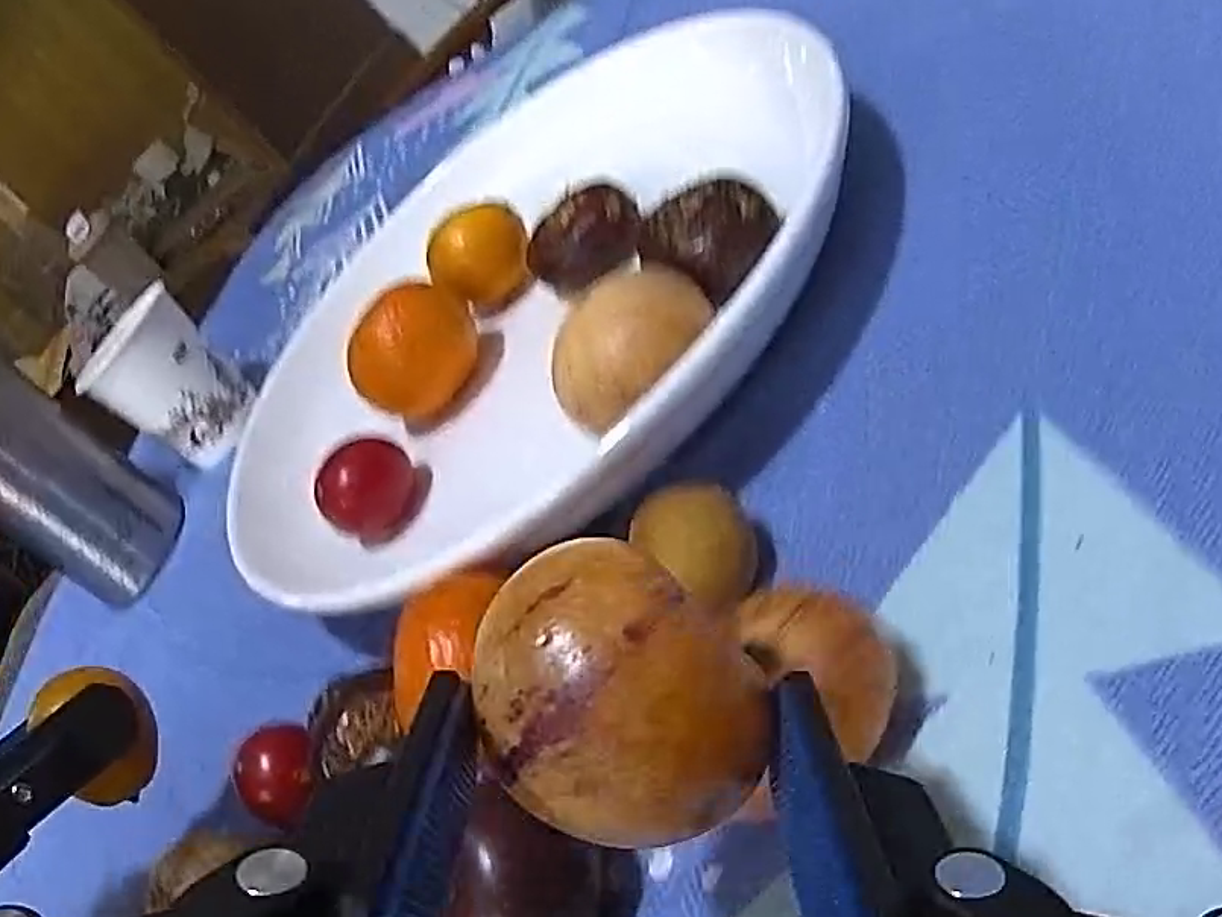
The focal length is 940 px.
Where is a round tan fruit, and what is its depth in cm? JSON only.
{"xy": [621, 711], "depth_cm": 11.4}
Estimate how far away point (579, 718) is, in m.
0.115
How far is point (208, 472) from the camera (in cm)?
46.2
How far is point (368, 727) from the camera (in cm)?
22.0
